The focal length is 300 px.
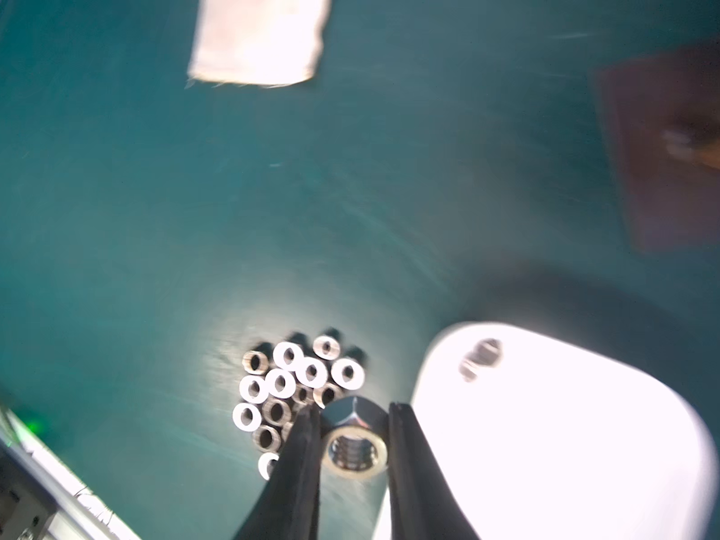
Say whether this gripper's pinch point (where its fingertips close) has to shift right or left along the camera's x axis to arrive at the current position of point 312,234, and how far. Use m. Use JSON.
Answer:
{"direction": "left", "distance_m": 0.039}

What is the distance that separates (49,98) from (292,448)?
1.530 ft

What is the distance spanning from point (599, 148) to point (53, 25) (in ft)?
1.872

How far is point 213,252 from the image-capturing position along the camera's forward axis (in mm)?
289

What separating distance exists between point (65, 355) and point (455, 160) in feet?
1.433

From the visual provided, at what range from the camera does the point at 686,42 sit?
249 mm

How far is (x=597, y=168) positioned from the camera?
255 millimetres

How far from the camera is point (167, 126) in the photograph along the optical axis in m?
0.298

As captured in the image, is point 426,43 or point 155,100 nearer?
point 426,43

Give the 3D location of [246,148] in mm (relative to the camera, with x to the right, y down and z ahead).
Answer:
(-112, -112, 288)

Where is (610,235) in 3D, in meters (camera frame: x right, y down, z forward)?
(0.198, -0.026, 0.254)

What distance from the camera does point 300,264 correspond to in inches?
11.05

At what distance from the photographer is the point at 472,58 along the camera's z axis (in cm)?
26.6

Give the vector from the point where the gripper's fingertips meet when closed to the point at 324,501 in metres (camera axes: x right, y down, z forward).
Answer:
(-0.027, 0.147, 0.180)

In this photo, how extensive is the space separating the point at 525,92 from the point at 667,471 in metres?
0.274

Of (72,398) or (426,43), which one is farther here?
(72,398)

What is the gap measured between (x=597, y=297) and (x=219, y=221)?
0.335 m

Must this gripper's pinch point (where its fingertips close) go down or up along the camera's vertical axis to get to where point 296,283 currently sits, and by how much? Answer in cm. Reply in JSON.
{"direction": "up", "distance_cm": 3.8}

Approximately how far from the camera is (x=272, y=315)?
0.283 metres

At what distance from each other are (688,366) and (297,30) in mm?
418

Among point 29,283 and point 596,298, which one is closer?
point 596,298

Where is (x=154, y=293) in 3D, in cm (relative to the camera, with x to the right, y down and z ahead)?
(-21.0, 2.2, 29.5)

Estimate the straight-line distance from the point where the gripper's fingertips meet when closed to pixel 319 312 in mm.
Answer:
185

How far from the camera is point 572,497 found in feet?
0.829

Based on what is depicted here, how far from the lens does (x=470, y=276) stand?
10.42 inches
